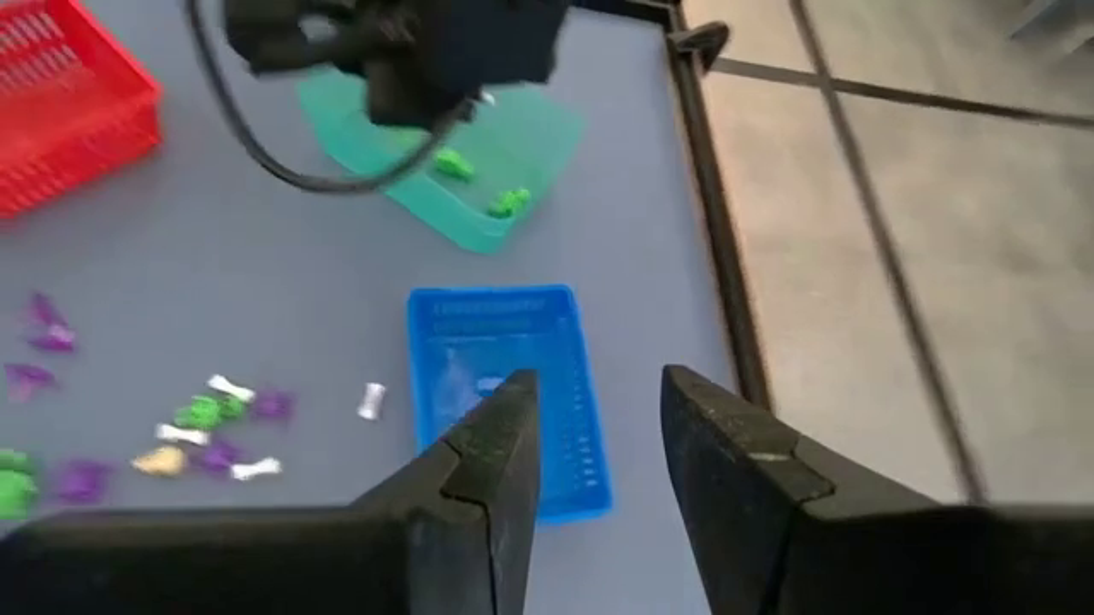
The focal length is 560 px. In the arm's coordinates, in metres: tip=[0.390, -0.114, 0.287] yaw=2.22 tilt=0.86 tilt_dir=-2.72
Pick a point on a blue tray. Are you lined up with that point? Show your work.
Blue tray: at (556, 405)
Where the gripper would land, going straight down: (453, 533)
Gap right in the picture ≈ 0.066 m
Gap up in the picture ≈ 0.085 m
Picture right, in the arm's axes = (cos(yaw), sin(yaw)) = (cos(2.22), sin(2.22)) = (-0.605, 0.797)
Picture up, in the arm's axes = (-sin(yaw), cos(yaw)) = (-0.797, -0.605)
Move = gap right × picture right + gap up × picture up = 0.066 × (-0.605, 0.797) + 0.085 × (-0.797, -0.605) = (-0.108, 0.001) m
Target = tip + move = (0.390, -0.114) + (-0.108, 0.001) = (0.282, -0.113) m
Length of the move = √((-0.108)² + 0.001²) = 0.108 m
Lined up (within 0.02 m)? 0.108 ≥ 0.02, so no
